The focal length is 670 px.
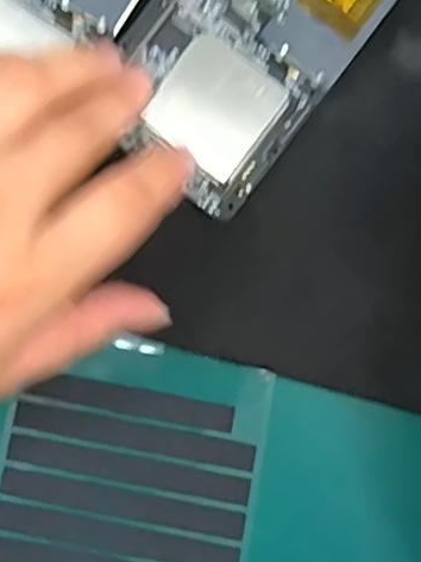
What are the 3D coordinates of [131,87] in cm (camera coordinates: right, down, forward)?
(-2.7, -6.7, 22.4)

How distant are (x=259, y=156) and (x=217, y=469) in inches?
4.64

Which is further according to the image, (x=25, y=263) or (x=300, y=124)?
(x=300, y=124)

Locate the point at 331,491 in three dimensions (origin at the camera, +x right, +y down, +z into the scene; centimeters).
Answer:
(4.3, 7.6, 25.7)

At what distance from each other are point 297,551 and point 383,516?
3.3 centimetres

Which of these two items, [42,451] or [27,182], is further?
[42,451]

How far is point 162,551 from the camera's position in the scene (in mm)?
257

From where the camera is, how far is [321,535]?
0.838 feet

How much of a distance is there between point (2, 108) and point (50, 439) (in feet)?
0.423

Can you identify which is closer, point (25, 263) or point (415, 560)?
point (25, 263)

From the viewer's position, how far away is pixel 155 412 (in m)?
0.262

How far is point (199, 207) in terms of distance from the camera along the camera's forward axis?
0.246 m

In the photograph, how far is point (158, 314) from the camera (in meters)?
0.230

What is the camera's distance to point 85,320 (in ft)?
0.709

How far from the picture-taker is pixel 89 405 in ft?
0.849

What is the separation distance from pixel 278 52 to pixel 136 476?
0.167 m

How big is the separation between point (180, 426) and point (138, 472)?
0.075 feet

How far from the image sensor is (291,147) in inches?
9.80

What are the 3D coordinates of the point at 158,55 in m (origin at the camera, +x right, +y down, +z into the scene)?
(-0.019, -0.084, 0.240)

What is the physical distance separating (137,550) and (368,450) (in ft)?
0.304

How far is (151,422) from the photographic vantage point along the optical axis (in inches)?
10.29
